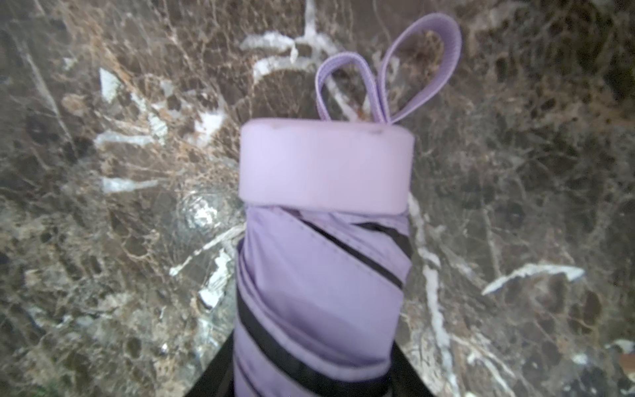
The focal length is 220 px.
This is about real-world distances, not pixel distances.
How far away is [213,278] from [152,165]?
50 millimetres

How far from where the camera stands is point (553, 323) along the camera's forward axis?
3.86 inches

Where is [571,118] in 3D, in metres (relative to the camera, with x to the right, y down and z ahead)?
(0.099, -0.028, 0.084)

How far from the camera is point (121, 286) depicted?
0.098 metres

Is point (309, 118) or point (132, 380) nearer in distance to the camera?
point (309, 118)

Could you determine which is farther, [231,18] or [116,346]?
[116,346]

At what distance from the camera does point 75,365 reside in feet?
0.347

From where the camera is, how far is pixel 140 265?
0.097m

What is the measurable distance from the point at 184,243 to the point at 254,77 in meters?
0.070

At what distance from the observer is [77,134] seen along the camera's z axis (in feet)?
0.287

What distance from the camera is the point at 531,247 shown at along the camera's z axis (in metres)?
0.092

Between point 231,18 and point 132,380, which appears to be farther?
point 132,380

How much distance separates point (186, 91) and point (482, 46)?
0.110m

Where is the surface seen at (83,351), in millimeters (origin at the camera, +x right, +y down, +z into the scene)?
(-107, 68, 104)

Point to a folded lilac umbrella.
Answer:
[322, 240]

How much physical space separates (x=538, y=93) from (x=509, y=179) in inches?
1.21

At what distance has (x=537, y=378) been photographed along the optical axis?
10.3 cm

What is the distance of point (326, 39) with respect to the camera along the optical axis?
81 mm
